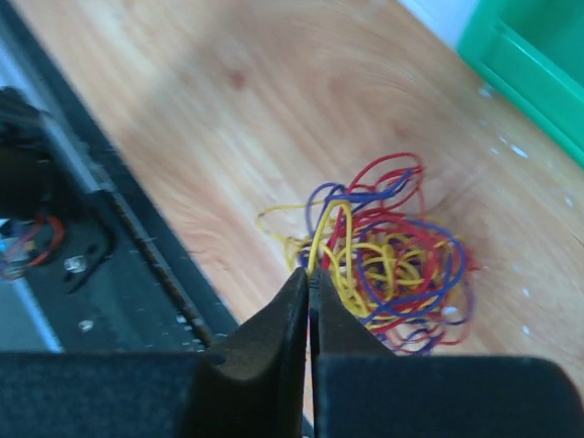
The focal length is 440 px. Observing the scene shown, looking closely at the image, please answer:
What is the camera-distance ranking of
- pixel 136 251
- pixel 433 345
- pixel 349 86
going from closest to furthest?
pixel 433 345 → pixel 349 86 → pixel 136 251

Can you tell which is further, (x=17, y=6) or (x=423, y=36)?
(x=17, y=6)

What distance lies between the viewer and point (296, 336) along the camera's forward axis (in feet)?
0.284

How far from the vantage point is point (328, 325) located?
0.091 meters

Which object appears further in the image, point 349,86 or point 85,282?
point 85,282

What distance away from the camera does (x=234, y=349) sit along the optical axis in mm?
80

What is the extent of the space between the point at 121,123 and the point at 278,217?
16.7 cm

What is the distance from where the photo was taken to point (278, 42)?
1.005 ft

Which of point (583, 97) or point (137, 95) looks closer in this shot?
point (583, 97)

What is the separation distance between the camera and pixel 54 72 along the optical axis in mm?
413

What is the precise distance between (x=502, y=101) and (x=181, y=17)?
0.248 meters

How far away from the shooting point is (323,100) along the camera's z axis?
29.0cm

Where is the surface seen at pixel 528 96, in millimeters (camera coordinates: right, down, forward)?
(116, -60, 202)

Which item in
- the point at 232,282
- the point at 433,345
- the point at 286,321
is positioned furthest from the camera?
the point at 232,282

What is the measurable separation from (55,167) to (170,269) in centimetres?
14.0

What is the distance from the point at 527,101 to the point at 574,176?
0.054 m

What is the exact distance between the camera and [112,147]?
0.380m

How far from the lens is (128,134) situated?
36.8cm

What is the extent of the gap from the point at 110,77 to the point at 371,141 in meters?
0.237

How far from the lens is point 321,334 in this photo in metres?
0.087

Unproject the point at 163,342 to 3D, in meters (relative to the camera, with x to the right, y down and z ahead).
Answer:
(-0.099, 0.096, 0.345)

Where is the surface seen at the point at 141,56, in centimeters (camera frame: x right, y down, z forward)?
(-12.1, -13.2, 36.3)

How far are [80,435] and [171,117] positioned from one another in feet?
1.114
